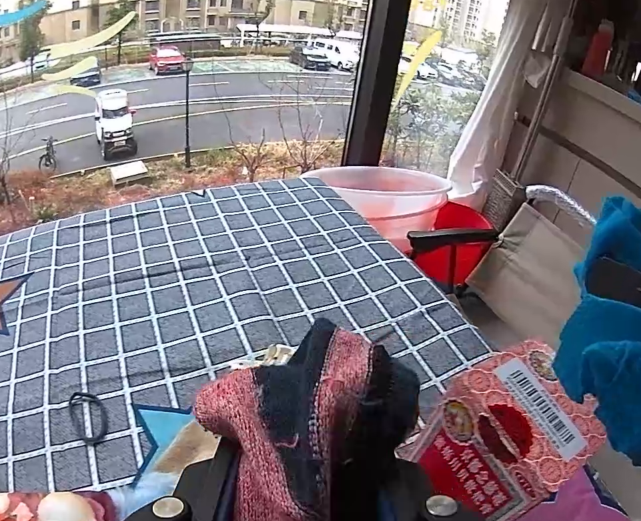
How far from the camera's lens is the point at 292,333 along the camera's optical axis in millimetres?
391

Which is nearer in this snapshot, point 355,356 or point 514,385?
point 355,356

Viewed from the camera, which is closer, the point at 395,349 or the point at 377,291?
the point at 395,349

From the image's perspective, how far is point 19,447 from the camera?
9.47 inches

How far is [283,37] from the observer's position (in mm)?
969

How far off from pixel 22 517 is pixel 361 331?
0.336 meters

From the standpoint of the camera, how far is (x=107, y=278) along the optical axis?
1.371ft

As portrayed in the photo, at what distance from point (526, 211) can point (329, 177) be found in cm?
51.8

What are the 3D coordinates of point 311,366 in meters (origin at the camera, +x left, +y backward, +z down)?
(0.002, -0.097, 0.026)

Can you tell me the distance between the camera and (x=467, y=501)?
0.183m

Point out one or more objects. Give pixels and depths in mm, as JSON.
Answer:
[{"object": "red carton", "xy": [505, 439], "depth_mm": 160}]

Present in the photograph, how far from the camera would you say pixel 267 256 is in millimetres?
487

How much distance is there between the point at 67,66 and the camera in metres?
0.733

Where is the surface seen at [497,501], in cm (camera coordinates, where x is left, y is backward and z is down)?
(-9.0, -16.3, 11.5)

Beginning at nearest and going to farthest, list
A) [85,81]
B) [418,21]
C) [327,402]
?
[327,402] → [85,81] → [418,21]

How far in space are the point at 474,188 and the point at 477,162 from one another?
0.090m

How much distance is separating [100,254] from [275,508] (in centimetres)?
46.5

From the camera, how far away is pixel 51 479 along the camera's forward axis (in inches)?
8.98
